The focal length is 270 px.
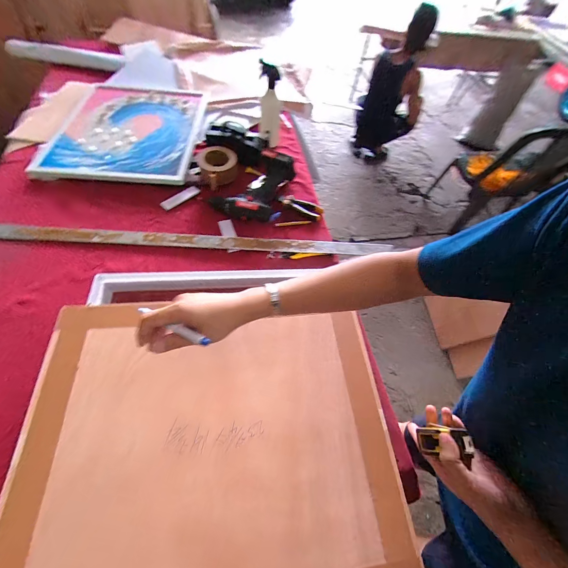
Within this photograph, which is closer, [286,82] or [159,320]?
[159,320]

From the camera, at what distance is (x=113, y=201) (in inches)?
29.67

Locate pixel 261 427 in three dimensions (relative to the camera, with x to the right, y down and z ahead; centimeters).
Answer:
(-3.8, 24.7, 46.1)

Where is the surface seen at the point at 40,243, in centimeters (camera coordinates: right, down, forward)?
(-58.5, -9.7, 64.2)

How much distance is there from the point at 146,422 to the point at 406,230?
6.220 feet

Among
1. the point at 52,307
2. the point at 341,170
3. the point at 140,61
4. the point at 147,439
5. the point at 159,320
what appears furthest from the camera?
the point at 341,170

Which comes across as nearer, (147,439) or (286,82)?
(147,439)

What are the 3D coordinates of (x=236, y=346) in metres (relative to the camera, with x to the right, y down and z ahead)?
(-0.094, 0.124, 0.529)

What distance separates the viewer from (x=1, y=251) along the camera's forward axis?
622mm

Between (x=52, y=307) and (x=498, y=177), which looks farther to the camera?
(x=498, y=177)

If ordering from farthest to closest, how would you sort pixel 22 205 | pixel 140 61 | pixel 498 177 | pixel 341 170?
pixel 341 170 > pixel 498 177 > pixel 140 61 > pixel 22 205

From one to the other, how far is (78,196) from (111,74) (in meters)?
0.69

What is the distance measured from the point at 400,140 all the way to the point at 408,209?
0.83 metres

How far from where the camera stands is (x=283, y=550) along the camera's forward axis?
380mm

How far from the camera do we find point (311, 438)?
1.543 ft

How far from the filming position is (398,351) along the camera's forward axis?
141.2 centimetres

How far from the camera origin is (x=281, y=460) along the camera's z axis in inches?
17.49

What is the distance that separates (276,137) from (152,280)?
0.68 metres

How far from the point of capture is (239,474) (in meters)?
0.42

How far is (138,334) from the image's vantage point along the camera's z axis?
340mm

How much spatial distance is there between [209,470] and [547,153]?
2.07m

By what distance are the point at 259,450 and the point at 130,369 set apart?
261mm

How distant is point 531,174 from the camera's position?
1.54m
